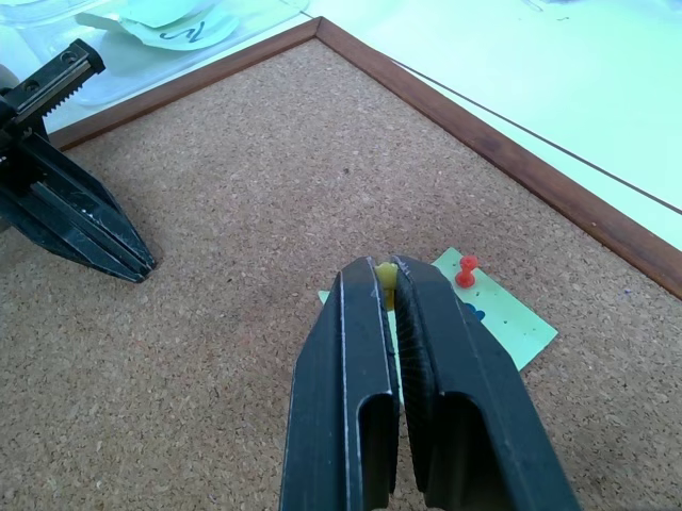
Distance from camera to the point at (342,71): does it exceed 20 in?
no

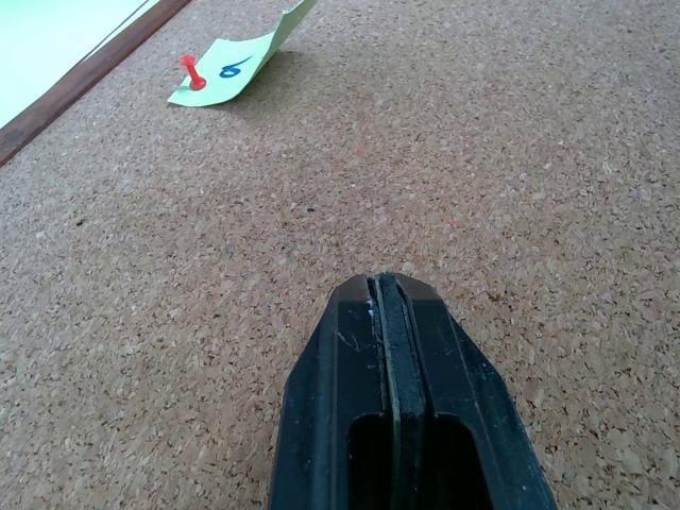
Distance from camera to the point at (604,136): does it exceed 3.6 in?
yes

